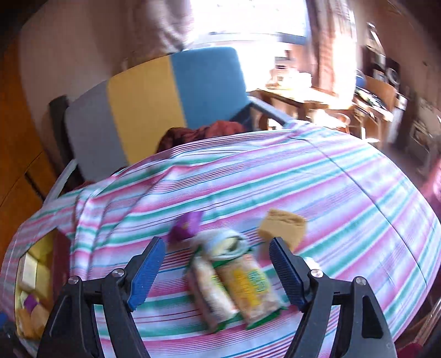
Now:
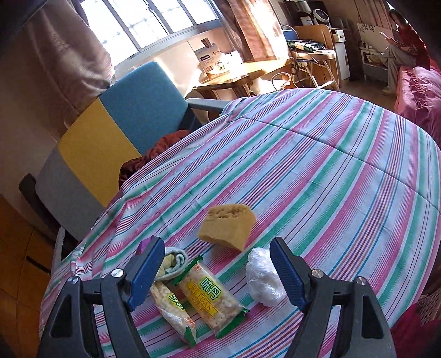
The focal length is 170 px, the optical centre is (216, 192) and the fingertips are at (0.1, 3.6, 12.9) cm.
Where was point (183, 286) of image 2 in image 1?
[227, 271]
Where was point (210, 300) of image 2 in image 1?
[255, 291]
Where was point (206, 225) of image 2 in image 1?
[267, 222]
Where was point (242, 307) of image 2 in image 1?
[282, 304]
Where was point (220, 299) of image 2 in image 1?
[265, 292]
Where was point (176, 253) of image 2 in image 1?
[240, 238]
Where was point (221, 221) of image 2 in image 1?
[282, 224]
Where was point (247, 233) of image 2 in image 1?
[297, 242]
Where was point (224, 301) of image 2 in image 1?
[268, 295]
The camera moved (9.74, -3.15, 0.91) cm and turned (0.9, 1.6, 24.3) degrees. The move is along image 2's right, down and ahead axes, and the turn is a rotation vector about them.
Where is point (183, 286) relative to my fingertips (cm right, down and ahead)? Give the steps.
Same point in image 1: (227, 271)
Lens distortion: too large to triangulate
Estimated depth: about 20.1 cm
Right of the camera: about -4.4 cm
Down from the camera: about 12.7 cm
Offset = (right, down, depth) - fingertips = (-4.4, 12.7, 20.1) - (0.1, 3.6, 12.9) = (-4.5, 9.1, 7.2) cm
Is that point where the fingertips would close? no
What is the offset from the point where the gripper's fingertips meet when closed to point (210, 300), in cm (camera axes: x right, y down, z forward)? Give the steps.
Same point in image 1: (255, 291)
Lens distortion: too large to triangulate
Estimated depth: about 17.2 cm
Right of the camera: about -0.8 cm
Down from the camera: about 12.8 cm
Offset = (right, down, depth) - fingertips = (-0.8, 12.8, 17.2) - (0.1, 3.6, 12.9) = (-0.9, 9.2, 4.3) cm
Is that point where the fingertips would close? no
